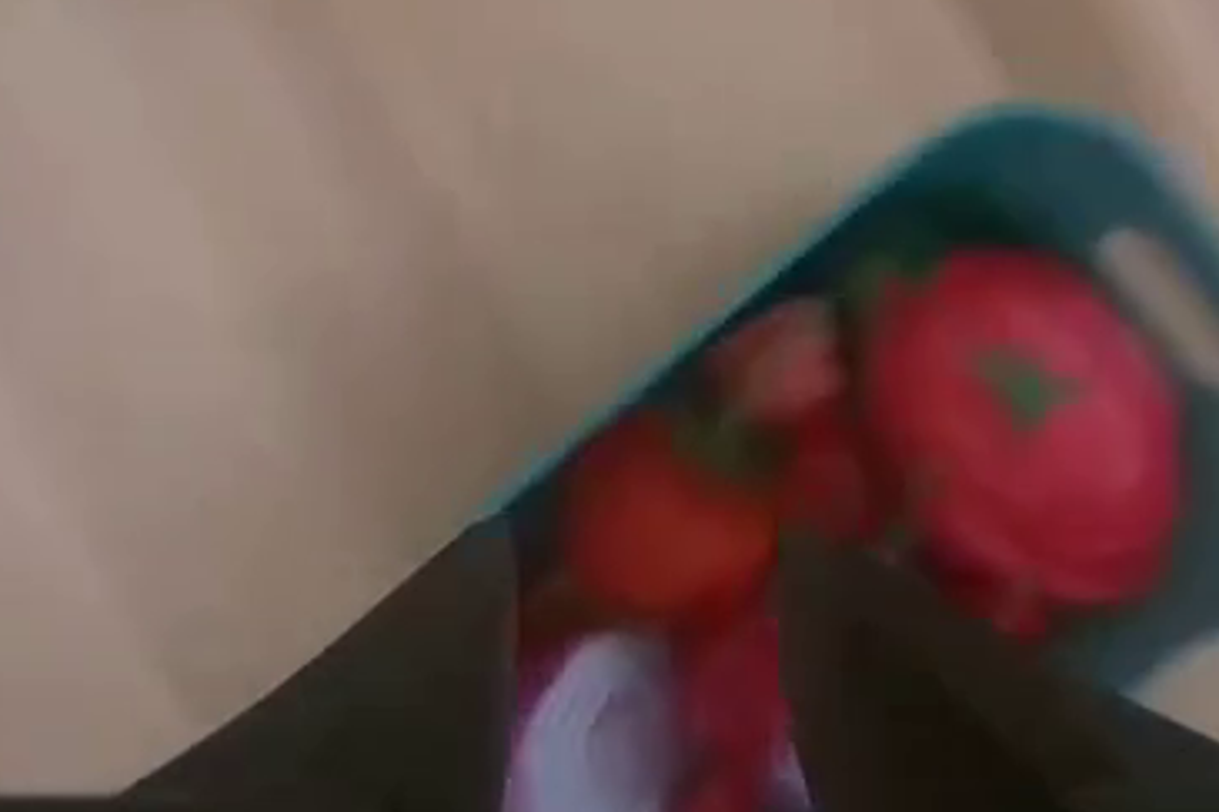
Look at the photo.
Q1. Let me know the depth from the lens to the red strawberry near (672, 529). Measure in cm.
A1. 17.3 centimetres.

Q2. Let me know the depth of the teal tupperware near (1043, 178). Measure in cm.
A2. 17.4 centimetres.

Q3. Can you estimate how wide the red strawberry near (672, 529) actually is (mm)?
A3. 36 millimetres.

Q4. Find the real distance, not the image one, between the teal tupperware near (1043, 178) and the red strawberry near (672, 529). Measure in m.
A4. 0.082 metres.

